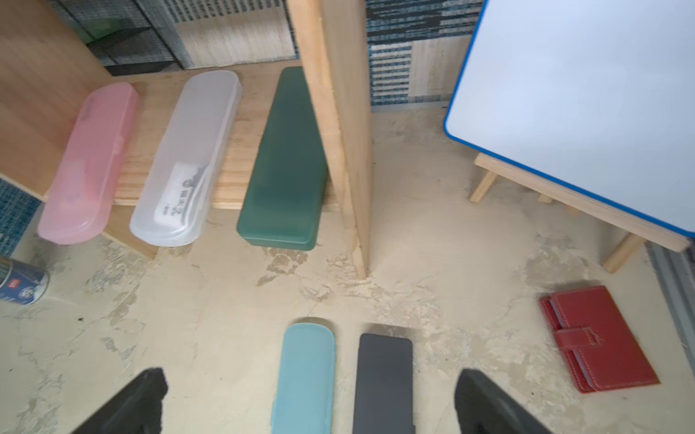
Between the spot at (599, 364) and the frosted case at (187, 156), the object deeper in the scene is the spot at (599, 364).
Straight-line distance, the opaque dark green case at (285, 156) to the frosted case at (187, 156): 11.6cm.
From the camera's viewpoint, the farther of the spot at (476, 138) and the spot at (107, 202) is the spot at (476, 138).
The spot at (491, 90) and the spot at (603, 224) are 25.0cm apart.
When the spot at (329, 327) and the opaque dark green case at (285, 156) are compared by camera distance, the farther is the spot at (329, 327).
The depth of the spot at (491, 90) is 41.3cm.
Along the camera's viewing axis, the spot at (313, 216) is 26.9cm out.
